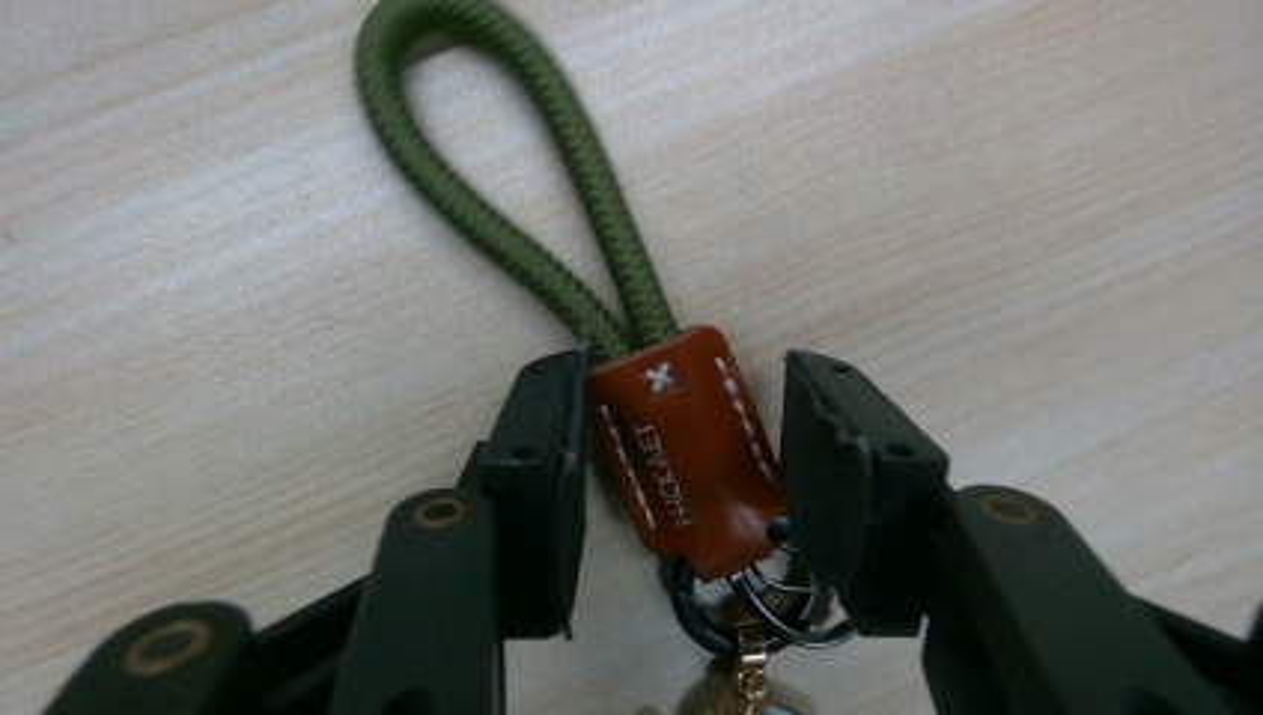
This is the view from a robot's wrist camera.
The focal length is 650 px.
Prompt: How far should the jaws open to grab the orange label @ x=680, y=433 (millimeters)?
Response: 22 mm or so.

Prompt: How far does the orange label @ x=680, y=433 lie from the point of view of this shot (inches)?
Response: Its depth is about 3.6 in.

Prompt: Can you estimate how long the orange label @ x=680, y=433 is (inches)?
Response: It's about 1.4 in long.

